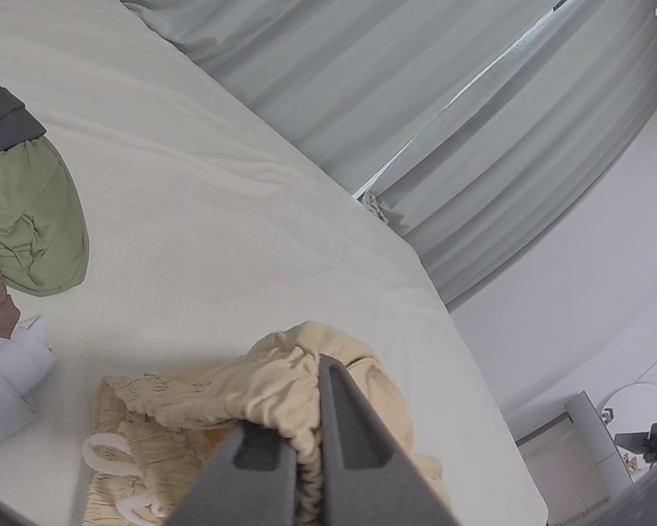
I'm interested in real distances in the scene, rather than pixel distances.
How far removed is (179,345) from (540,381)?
2.273 m

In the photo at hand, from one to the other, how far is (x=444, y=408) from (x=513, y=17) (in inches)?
59.30

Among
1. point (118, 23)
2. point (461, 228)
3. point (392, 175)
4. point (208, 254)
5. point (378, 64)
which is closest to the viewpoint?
point (208, 254)

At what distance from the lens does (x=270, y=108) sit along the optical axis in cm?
100.9

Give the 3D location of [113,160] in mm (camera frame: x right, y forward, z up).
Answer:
(-272, 286, 121)

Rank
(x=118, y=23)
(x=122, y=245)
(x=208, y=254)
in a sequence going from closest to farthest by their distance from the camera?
1. (x=122, y=245)
2. (x=208, y=254)
3. (x=118, y=23)

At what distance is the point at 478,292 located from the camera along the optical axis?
2.075m

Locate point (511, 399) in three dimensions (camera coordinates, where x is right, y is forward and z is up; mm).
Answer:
(1278, 1778, -994)

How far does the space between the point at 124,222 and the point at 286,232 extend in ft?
1.062

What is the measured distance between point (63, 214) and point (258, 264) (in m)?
0.273

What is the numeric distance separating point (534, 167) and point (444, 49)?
0.965 meters

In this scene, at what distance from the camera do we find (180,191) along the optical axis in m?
0.368

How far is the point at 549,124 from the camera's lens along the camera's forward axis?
125.5 cm

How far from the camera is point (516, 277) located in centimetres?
191.5

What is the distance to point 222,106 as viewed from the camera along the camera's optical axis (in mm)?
743

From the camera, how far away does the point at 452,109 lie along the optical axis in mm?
1130

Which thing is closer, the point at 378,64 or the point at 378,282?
the point at 378,282

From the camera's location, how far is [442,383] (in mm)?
690

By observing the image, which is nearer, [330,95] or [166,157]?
[166,157]

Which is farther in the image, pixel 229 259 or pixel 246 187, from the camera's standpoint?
pixel 246 187

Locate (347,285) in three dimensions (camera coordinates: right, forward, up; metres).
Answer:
(0.042, 0.630, -0.050)

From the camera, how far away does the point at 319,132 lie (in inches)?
44.27

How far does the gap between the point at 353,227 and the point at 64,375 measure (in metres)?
0.898
